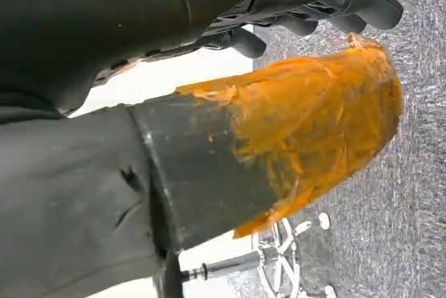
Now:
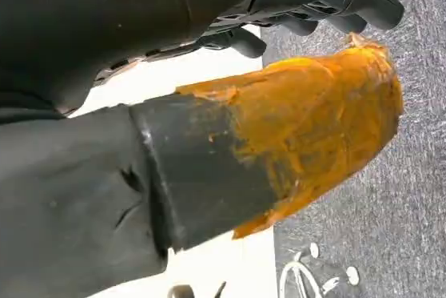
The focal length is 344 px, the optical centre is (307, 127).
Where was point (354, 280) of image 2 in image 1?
[325, 225]
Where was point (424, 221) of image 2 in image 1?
[397, 179]
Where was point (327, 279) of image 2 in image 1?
[300, 222]
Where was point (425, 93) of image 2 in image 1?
[416, 55]
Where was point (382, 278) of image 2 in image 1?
[351, 226]
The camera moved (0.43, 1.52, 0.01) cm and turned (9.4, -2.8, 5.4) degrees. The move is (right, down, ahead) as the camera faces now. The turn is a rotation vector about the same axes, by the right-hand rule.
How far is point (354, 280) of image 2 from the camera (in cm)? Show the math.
In image 1: (325, 225)
Lens distortion: small
With the camera's turn undone = (325, 225) rotated by (-9.4, 2.8, -5.4) degrees = (356, 287)
Disparity in y = 287 − 280 = 7 px, too small to triangulate
Estimated depth ≈ 82.7 cm
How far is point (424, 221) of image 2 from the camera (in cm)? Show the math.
In image 1: (397, 179)
Lens distortion: small
With the camera's turn undone = (397, 179) rotated by (-9.4, 2.8, -5.4) degrees = (427, 230)
Disparity in y = 230 − 221 = 9 px, too small to triangulate
Estimated depth ≈ 63.9 cm
